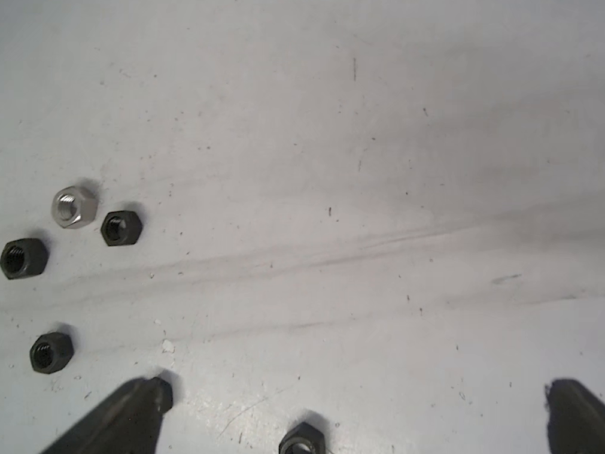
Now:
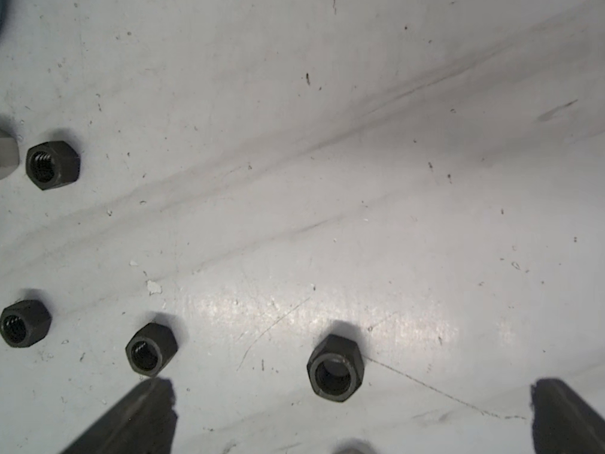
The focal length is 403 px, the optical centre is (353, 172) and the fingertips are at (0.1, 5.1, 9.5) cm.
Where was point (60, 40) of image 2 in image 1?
[156, 139]
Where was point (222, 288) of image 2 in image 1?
[224, 360]
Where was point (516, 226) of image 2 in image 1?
[466, 362]
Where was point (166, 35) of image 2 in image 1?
[235, 155]
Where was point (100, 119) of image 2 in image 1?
[167, 202]
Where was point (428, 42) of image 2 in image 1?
[420, 207]
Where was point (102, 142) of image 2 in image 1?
[164, 220]
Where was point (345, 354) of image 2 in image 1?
[313, 441]
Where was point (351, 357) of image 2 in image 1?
[317, 445]
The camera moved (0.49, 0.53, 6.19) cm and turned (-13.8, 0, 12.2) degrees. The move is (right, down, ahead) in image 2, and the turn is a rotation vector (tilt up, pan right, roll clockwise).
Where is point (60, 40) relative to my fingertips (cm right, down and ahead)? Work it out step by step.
Same point in image 1: (156, 139)
Lens distortion: small
Without the rotation = (156, 139) rotated by (13.8, 0, -12.2) degrees = (136, 83)
Shift in x = 136 − 60 = 76 px
Pixels from centre = 136 − 353 = -217 px
Depth = (focal length × move right − pixels from centre × move ahead) / shift = (403 × 0.49 − (-217) × 6.19) / 76 = (197.47 − (-1343.23)) / 76 = 1540.7 / 76 = 20.3 cm
Right of the camera ≈ -14.8 cm
Down from the camera ≈ -6.2 cm
Offset = (right, down, depth) − fingertips = (-14.8, -6.2, 20.3) − (0.1, 5.1, 9.5) = (-14.9, -11.3, 10.8) cm
Would closing now pinch that exact spot? no
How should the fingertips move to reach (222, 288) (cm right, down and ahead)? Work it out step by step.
Same point in image 1: (224, 360)
Lens distortion: small, but non-square pixels can throw off triangulation
Estimated depth ≈ 20.0 cm
Right of the camera ≈ -6.5 cm
Down from the camera ≈ 5.4 cm
Offset = (right, down, depth) − fingertips = (-6.5, 5.4, 20.0) − (0.1, 5.1, 9.5) = (-6.6, 0.3, 10.5) cm
Would closing now pinch that exact spot? no
